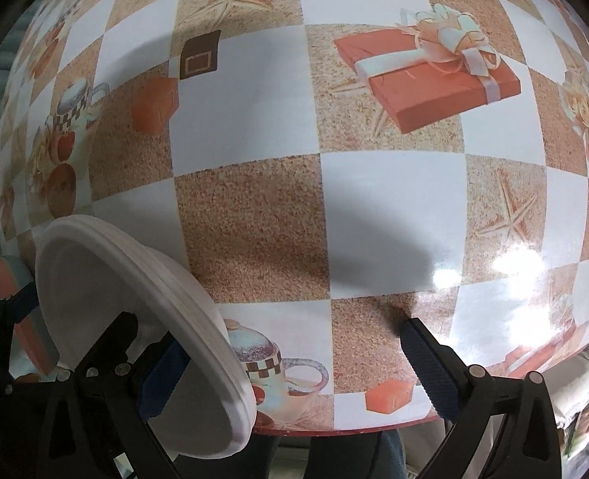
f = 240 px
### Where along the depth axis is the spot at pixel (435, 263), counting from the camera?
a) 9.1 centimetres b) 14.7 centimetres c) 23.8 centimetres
a

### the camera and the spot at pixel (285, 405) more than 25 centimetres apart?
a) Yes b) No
b

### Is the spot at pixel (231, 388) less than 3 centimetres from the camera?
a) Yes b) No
b

